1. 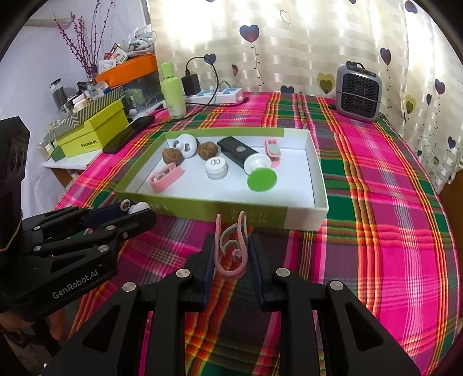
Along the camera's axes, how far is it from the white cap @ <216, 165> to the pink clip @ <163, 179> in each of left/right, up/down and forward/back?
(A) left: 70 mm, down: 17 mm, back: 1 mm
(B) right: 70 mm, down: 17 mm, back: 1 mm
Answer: A
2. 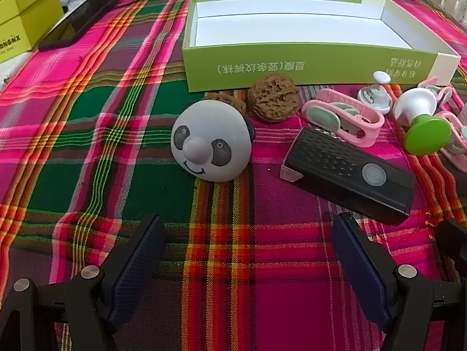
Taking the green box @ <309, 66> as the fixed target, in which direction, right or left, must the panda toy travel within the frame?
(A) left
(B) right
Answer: B
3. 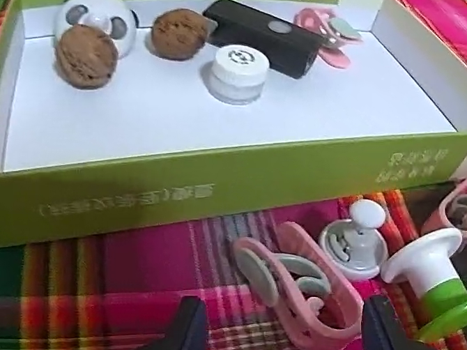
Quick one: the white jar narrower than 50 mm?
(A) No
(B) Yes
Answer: B
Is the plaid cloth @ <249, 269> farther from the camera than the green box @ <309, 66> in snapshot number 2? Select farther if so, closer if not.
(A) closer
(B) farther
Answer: A
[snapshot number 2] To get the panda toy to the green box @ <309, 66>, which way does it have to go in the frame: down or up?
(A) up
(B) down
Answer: A
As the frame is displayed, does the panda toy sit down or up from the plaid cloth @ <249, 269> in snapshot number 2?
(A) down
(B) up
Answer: B
